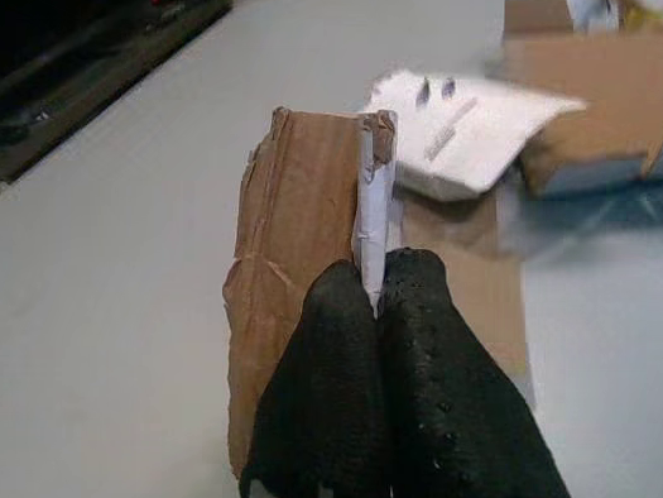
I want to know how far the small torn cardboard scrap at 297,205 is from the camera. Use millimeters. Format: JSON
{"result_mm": 115}
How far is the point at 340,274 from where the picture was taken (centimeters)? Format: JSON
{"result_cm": 9.7}
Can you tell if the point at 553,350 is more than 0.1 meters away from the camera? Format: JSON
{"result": true}
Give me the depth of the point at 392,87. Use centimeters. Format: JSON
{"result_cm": 30.5}
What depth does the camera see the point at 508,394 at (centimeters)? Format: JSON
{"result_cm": 6.4}
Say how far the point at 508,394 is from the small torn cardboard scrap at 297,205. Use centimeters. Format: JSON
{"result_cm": 6.5}
